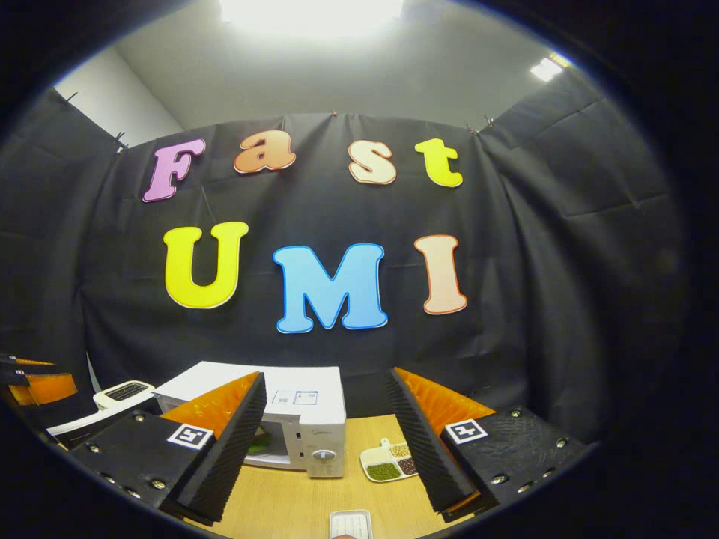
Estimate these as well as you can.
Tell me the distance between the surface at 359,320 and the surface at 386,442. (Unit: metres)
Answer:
The distance is about 0.434 metres.
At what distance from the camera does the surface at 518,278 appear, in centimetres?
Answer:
Close to 75.0 centimetres.
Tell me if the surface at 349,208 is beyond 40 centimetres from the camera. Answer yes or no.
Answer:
yes
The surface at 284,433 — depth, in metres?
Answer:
That's 0.335 metres.
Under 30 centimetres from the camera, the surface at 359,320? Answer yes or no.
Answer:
no
